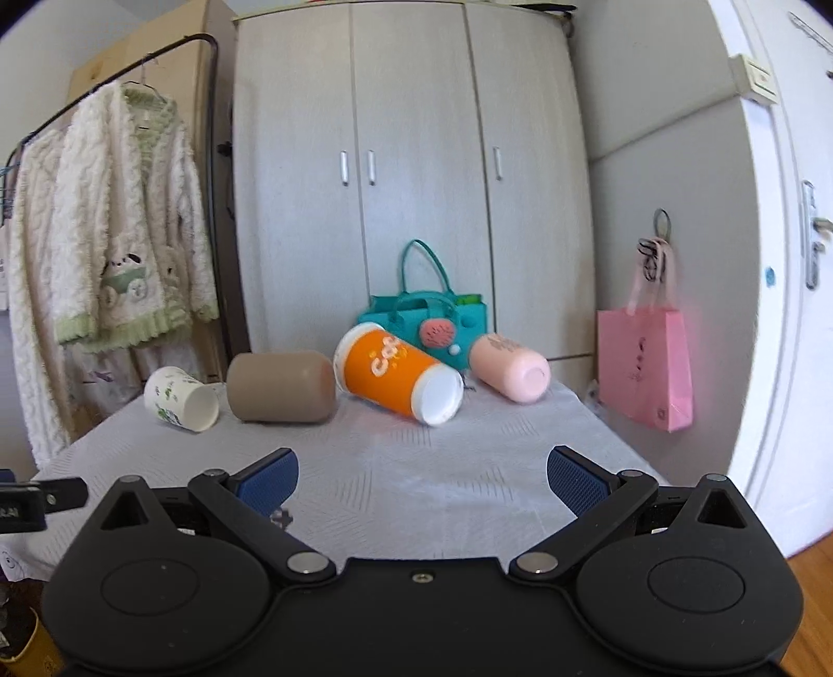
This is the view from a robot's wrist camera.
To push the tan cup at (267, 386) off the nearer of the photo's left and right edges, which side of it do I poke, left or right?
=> Right
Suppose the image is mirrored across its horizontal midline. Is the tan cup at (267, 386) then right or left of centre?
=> Left
